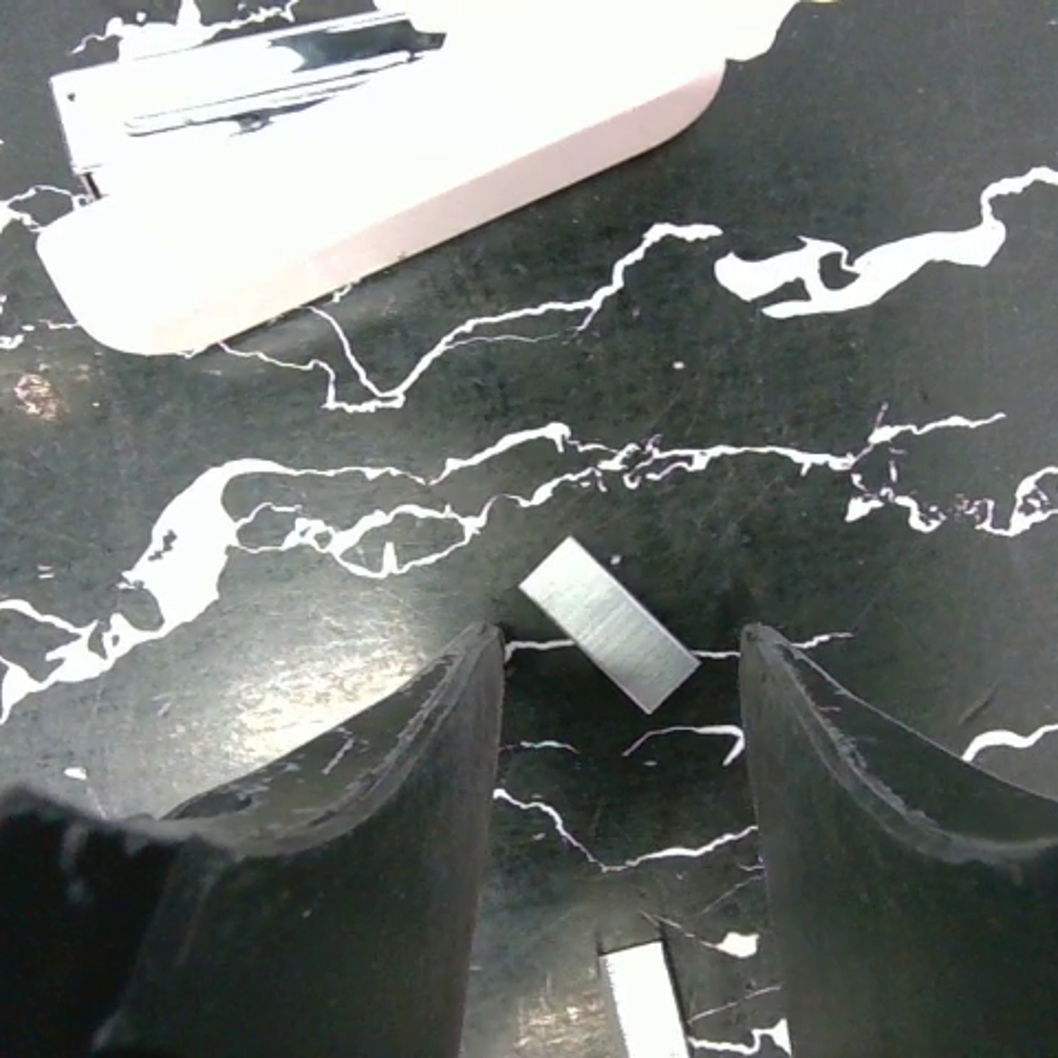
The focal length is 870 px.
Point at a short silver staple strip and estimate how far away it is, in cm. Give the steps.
Pixel: (609, 624)
Edge pixels: (542, 560), (675, 690)
Size in pixels = √((675 - 542)² + (690 - 560)²) = 186 px
Physical size ≈ 3.3 cm
Distance from the camera = focal length × physical size / size in pixels = 870 × 3.3 / 186 = 15.4 cm
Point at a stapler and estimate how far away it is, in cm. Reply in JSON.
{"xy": [364, 155], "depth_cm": 11.9}
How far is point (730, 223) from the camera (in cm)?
15.1
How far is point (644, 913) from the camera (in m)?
0.16
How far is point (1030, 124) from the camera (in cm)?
15.3
